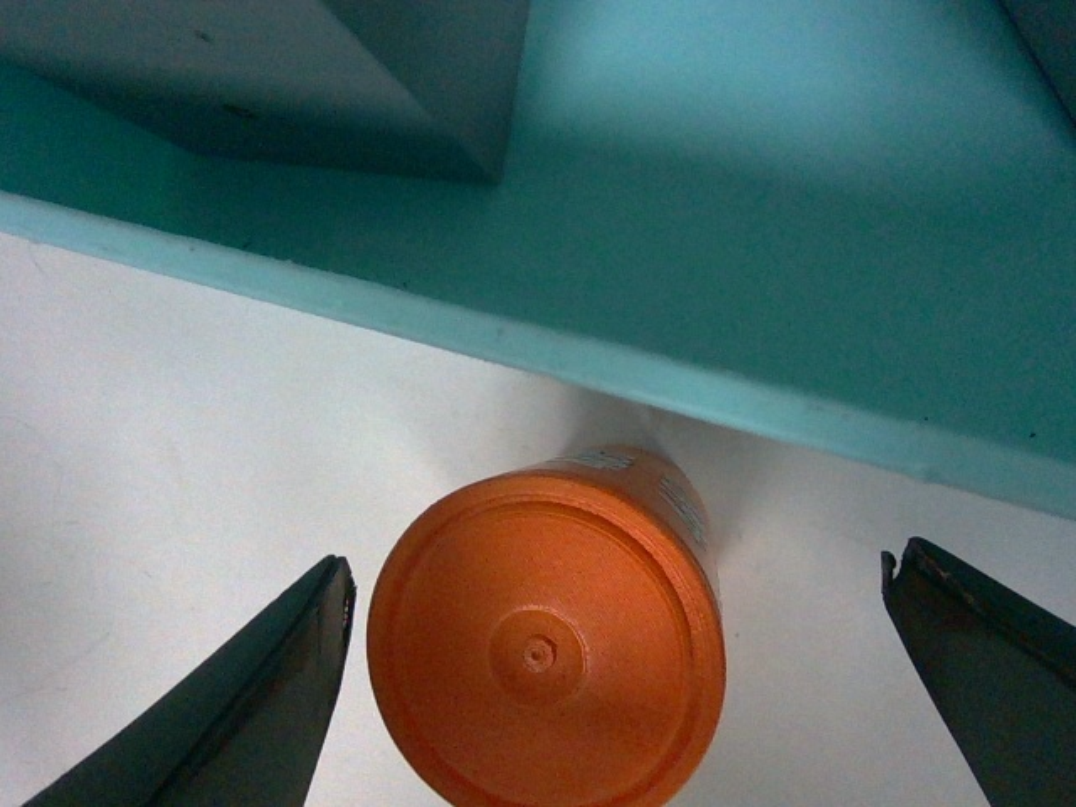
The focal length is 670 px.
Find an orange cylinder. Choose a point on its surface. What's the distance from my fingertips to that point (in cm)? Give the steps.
Where the fingertips would meet: pixel (592, 562), depth ~ 10.0 cm
Orange cylinder: pixel (547, 646), depth ~ 8.5 cm
Forward = object depth - fingertip depth = 8.5 - 10.0 = -1.5 cm
Right of the fingertips ~ -0.7 cm
Down from the fingertips ~ 0.7 cm
Total distance = sqrt(forward**2 + right**2 + down**2) = sqrt((-1.5)**2 + (-0.7)**2 + 0.7**2) = 1.8 cm
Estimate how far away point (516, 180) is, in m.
0.165
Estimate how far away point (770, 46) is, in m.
0.152
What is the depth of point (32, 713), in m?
0.204
